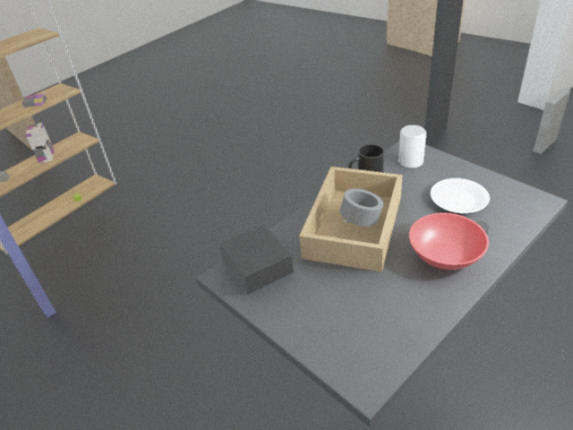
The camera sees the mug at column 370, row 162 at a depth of 4.7 feet.
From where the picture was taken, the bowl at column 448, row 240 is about 4.1 feet away.
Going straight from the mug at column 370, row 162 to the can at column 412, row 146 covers 0.5 feet.
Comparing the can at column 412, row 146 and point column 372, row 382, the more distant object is the can at column 412, row 146.
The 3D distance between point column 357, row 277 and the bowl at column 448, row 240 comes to 0.9 feet.
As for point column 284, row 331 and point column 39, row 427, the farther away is point column 39, row 427.
